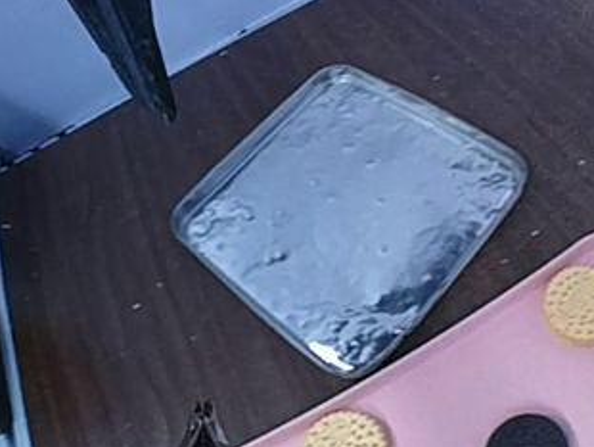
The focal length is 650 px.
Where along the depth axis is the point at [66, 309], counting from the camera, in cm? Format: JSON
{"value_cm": 44.9}
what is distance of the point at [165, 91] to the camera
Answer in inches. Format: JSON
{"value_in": 7.6}
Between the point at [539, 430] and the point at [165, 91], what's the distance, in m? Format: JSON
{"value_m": 0.256}
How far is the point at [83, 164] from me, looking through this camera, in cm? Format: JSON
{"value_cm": 52.7}
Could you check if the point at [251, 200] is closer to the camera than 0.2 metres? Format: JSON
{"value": false}
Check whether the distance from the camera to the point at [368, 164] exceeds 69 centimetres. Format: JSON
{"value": false}
